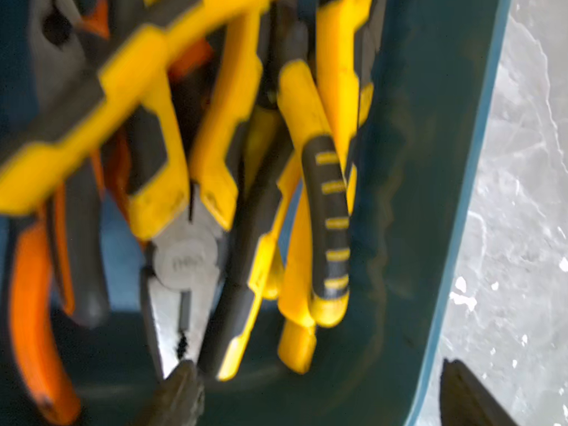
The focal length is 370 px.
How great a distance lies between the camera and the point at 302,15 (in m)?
0.14

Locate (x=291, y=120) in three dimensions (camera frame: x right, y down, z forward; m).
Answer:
(0.003, -0.030, 0.125)

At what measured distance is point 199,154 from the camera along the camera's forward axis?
0.12 meters

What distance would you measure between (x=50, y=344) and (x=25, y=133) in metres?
0.08

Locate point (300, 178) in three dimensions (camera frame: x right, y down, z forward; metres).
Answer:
(0.007, -0.013, 0.146)

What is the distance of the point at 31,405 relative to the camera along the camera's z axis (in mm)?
144

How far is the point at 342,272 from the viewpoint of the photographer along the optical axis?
0.12 meters

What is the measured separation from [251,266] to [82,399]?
79 mm

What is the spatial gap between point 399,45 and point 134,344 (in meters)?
0.17

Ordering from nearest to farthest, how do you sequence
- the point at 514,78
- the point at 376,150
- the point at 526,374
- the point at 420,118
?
the point at 420,118
the point at 376,150
the point at 514,78
the point at 526,374

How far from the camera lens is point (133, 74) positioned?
8.9cm

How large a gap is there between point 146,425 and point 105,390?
9.4cm

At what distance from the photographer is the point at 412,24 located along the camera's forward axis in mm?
154

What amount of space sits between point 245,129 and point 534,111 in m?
0.20

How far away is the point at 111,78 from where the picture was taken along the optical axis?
0.09 meters

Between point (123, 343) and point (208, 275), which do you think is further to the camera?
point (123, 343)

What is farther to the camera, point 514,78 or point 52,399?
point 514,78

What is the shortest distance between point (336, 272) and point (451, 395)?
0.151 ft

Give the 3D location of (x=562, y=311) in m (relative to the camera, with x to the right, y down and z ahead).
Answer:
(0.208, 0.068, 0.270)

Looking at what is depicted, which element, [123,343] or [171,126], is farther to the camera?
[123,343]

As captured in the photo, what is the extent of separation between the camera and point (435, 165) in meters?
0.14

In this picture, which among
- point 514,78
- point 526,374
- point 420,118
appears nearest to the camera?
point 420,118

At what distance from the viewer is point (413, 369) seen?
14.0cm
